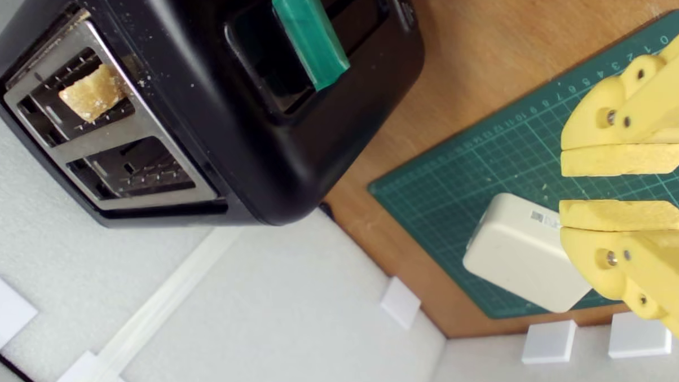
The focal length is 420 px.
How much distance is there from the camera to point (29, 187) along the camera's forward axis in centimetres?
55.4

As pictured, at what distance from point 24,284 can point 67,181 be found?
0.15m

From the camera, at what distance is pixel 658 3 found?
36.4 cm

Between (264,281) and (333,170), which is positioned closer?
(333,170)

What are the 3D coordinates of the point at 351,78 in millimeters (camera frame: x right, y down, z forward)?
(10, -94, 348)

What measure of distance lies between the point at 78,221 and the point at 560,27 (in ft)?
2.07

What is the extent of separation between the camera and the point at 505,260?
0.56m

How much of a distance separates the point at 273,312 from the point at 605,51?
56.3 centimetres

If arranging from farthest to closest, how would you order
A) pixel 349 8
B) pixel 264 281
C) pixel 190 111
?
pixel 264 281 > pixel 349 8 > pixel 190 111

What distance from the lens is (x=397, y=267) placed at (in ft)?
2.66

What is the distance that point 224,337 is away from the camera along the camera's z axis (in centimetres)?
62.5

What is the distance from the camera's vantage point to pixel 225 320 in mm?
635

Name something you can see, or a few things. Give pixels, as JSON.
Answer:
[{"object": "bread", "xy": [93, 92]}]

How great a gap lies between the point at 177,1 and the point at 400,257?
61.9 centimetres

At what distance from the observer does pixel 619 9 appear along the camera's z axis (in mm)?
384

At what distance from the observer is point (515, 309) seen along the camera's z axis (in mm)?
715

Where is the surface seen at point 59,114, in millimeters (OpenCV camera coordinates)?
(-310, -85, 460)

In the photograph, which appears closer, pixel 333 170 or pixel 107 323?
pixel 333 170
